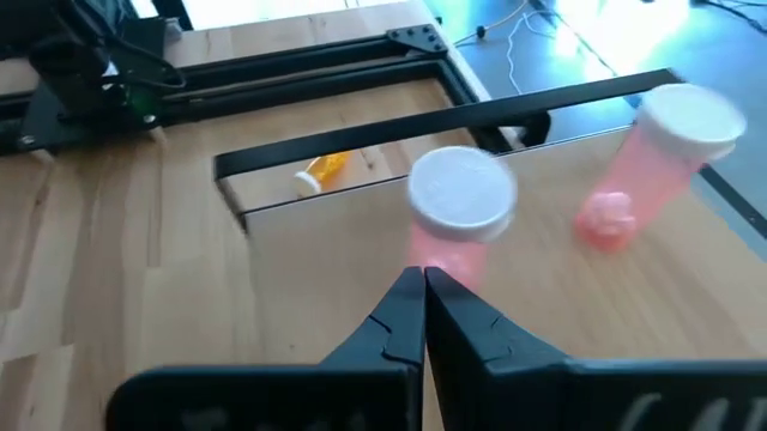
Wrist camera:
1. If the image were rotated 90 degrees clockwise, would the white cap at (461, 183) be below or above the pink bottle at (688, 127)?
above
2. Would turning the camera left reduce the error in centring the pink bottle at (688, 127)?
no
